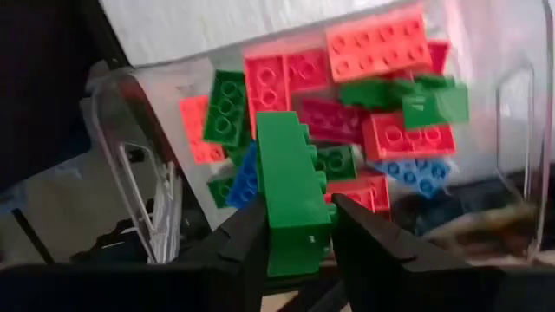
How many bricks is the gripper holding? just one
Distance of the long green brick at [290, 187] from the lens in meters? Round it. 0.10
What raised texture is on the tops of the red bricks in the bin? rows of round studs
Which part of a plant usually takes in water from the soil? the roots
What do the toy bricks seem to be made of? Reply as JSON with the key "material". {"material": "plastic"}
